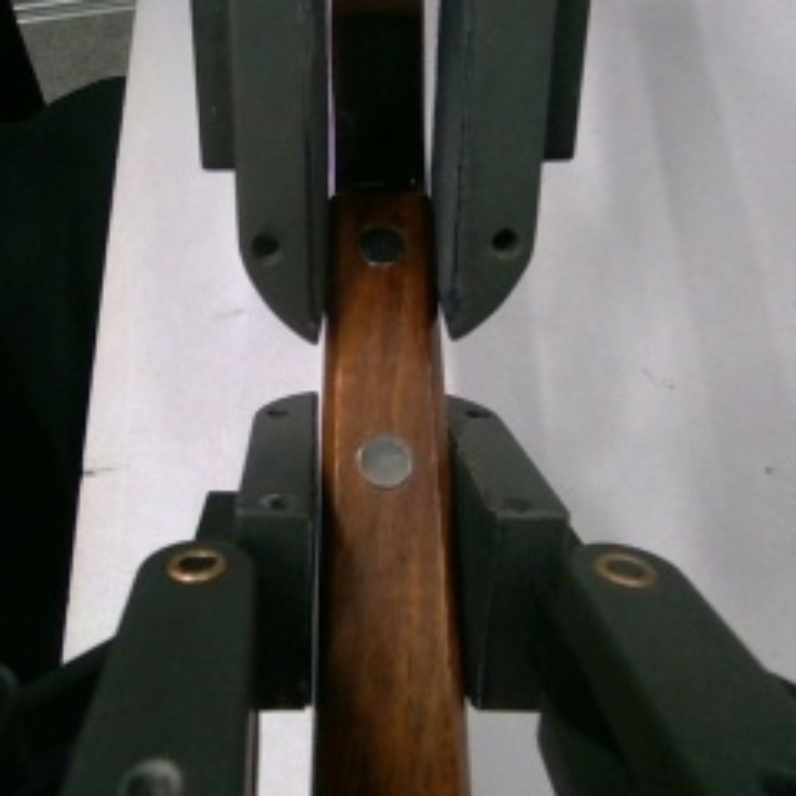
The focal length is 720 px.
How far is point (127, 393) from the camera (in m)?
0.151
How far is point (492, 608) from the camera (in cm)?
6.3
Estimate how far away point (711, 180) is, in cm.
15.1
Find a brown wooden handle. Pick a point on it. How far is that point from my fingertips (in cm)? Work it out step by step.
Where the fingertips would meet: at (355, 440), depth ≈ 11.2 cm
Brown wooden handle: at (389, 751), depth ≈ 6.1 cm
Ahead = object depth - fingertip depth = 6.1 - 11.2 = -5.1 cm
Right of the fingertips ≈ -0.1 cm
Down from the fingertips ≈ 2.3 cm
Straight-line distance = √(ahead² + right² + down²) = √((-5.1)² + (-0.1)² + 2.3²) = 5.6 cm
